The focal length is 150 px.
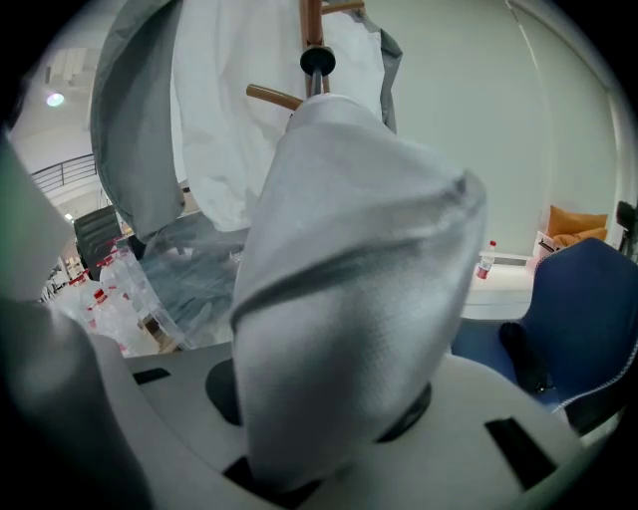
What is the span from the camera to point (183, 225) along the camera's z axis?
1.106ft

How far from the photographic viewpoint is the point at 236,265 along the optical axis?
52.7 centimetres

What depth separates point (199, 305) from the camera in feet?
1.268

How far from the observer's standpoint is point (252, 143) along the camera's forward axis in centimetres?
15.8

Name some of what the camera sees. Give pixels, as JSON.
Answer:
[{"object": "peg", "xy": [273, 98]}, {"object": "canopy", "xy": [349, 280]}]

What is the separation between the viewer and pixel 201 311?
39.2cm

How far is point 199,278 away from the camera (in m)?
0.388

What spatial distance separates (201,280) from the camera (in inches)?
15.55
